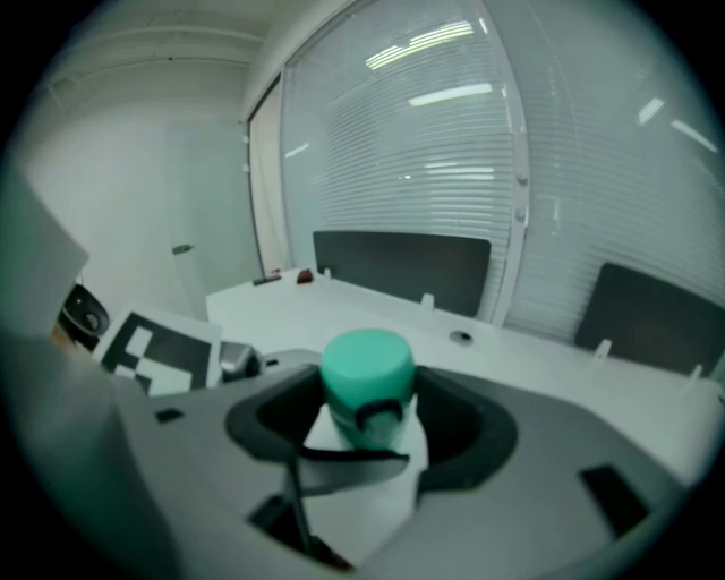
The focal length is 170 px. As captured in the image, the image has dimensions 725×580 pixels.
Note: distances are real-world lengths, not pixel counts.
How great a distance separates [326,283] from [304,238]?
1.271 feet

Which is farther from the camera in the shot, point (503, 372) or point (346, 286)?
point (346, 286)

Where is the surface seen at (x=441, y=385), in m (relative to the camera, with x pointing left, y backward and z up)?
(-0.039, -0.076, -0.053)

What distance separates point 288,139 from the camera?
2.815ft

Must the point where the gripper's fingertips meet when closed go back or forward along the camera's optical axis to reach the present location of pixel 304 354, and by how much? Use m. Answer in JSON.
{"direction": "forward", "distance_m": 0.041}

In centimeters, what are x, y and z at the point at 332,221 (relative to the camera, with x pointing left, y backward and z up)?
(16.6, -80.9, 31.3)

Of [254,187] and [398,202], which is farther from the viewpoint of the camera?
[254,187]

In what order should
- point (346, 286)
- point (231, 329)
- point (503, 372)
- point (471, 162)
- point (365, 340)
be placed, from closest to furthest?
point (365, 340) → point (503, 372) → point (471, 162) → point (231, 329) → point (346, 286)

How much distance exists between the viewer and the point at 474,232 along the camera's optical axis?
1.438ft

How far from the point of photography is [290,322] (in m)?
0.53

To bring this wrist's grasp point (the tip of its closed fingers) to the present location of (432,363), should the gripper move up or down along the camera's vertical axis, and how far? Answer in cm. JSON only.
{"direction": "down", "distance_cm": 12.7}

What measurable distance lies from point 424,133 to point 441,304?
567 millimetres

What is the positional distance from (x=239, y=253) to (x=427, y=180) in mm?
2038

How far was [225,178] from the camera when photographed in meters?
1.35

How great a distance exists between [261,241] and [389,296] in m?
2.13

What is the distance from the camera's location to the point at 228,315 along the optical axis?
22.33 inches

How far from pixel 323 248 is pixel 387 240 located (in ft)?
1.31

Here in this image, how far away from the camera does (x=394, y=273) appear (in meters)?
0.62

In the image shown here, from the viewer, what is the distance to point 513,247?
0.37m

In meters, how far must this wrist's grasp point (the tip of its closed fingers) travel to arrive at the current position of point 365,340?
0.02

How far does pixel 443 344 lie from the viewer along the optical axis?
1.328 ft

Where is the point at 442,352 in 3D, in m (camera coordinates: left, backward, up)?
(-0.187, -0.379, -0.168)

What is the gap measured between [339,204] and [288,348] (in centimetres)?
64.1

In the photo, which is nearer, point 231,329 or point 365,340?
point 365,340

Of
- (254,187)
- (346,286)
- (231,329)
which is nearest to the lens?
(231,329)

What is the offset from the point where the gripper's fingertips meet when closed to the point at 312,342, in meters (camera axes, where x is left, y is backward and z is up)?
(0.139, -0.330, -0.106)

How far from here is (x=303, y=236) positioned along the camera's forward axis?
101.9cm
